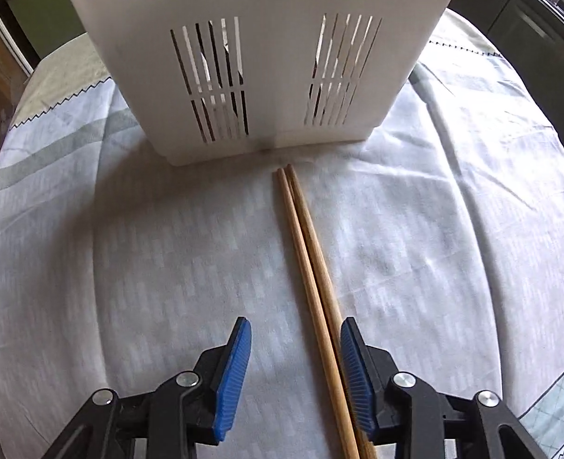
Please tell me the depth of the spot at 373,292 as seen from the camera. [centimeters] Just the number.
14.6
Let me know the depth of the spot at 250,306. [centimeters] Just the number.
14.2
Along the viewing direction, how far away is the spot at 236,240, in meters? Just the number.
0.152
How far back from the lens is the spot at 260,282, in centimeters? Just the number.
14.6
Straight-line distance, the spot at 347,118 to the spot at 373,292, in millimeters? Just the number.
96
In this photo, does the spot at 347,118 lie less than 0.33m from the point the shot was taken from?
yep
